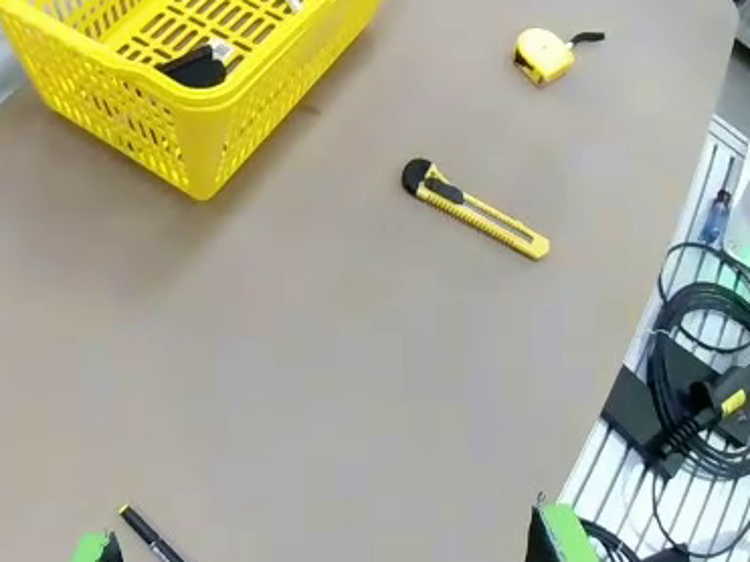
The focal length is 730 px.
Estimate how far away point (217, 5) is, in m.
0.69
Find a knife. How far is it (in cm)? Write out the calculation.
Position in the image: (476, 207)
Opposite edges: (404, 167), (540, 258)
Size in the image = √((540 - 404)² + (258 - 167)²) = 164 px
True size ≈ 14.4 cm
Depth = focal length × true size / size in the image = 730 × 14.4 / 164 = 64.1 cm
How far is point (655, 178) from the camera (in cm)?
66.4
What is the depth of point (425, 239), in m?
0.61
